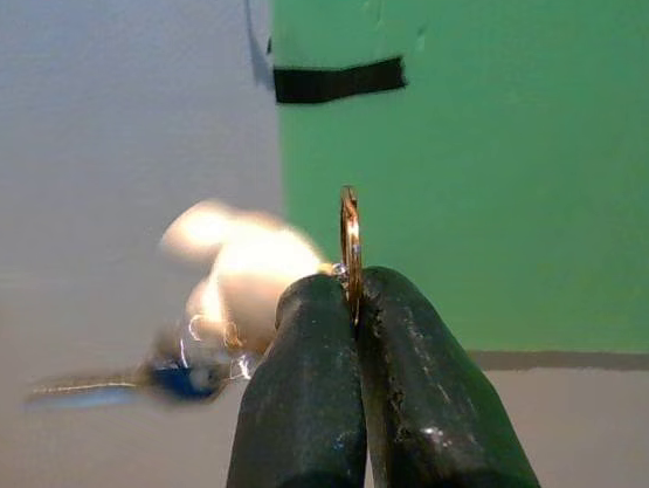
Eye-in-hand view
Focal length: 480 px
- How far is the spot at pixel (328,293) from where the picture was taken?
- Its depth is about 3.2in.
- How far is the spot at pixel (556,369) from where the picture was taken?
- Its depth is about 12.4in.
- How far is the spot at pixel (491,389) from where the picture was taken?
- Its depth is about 2.5in.
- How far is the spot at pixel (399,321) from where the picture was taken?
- Its depth is about 2.9in.
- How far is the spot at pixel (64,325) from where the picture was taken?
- Its depth is about 12.1in.
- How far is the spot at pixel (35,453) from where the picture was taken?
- Its depth is about 16.1in.
